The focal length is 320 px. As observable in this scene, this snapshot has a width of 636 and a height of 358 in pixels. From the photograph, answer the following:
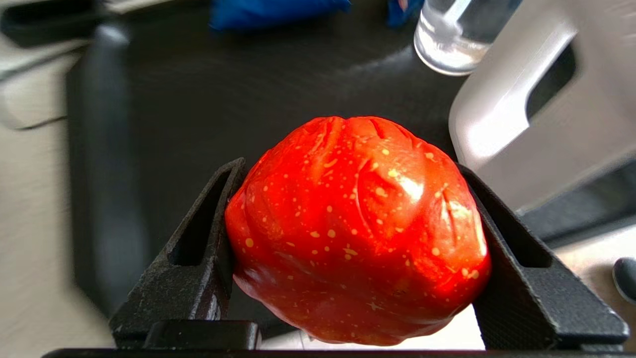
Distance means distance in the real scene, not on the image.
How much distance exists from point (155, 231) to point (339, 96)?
0.632 feet

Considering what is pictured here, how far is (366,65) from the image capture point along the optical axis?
304mm

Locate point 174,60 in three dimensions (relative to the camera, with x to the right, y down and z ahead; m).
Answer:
(-0.140, -0.113, 0.309)

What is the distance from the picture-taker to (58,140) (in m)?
0.293

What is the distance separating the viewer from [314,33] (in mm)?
317

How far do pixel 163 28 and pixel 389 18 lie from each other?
226 millimetres

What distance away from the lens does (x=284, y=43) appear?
0.312 metres

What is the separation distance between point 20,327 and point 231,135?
215 millimetres

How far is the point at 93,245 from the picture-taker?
23.5cm

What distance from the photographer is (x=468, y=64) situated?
29.9 cm

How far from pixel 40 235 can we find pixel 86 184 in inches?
2.61

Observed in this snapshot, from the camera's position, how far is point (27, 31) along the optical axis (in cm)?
32.6

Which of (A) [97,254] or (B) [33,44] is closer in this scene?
(A) [97,254]

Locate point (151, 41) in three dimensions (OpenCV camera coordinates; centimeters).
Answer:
(-16.5, -13.5, 31.7)

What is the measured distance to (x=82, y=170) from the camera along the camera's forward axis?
253 mm

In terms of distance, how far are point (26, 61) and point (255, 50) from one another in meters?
0.236

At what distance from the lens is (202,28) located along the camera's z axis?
32.1 centimetres

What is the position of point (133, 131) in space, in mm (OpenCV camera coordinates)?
(-166, -42, 287)

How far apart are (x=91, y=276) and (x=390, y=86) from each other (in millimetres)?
285
